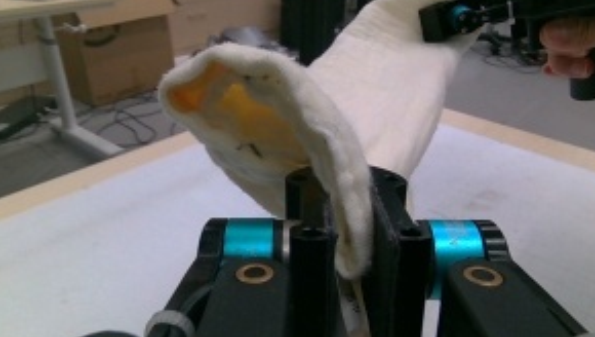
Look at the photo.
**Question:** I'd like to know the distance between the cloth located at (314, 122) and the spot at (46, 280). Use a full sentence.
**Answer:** The distance from the cloth located at (314, 122) to the spot at (46, 280) is 31.2 centimetres.

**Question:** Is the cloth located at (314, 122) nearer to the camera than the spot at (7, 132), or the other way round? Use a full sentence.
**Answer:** Between the spot at (7, 132) and the cloth located at (314, 122), the one that comes first in depth is the cloth located at (314, 122).

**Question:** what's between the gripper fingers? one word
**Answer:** Fabric

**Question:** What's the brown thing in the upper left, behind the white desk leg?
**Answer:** It's a cardboard box.

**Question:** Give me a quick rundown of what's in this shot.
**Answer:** A black gripper with blue parts has hold of a white fabric item with a yellow-orange inside, over a white tabletop with a wooden edge. A second black tool, with a hand on it, is at the far end of the item at the top right. Behind the table there's a desk leg, a cardboard box and loose cables on the floor.

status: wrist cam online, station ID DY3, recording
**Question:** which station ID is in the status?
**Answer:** The station ID is DY3.

